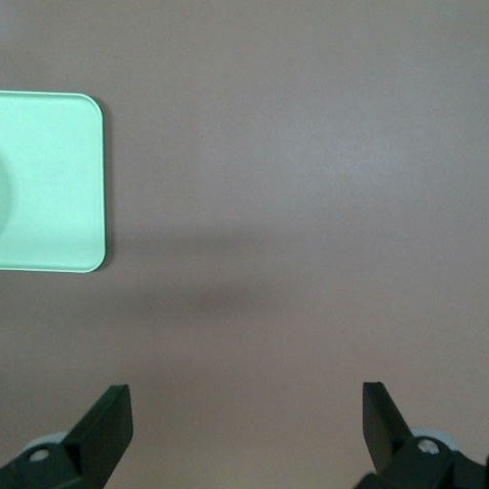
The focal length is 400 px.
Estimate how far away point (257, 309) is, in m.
0.622
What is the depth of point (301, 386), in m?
0.640
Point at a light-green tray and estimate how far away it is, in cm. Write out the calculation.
Location: (34, 143)
Edges: (25, 92), (25, 269)
Span in the image = 269 − 92 = 177 px
Actual span ≈ 26.8 cm
Depth = focal length × actual span / span in the image = 400 × 26.8 / 177 = 60.6 cm
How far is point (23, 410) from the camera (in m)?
0.653
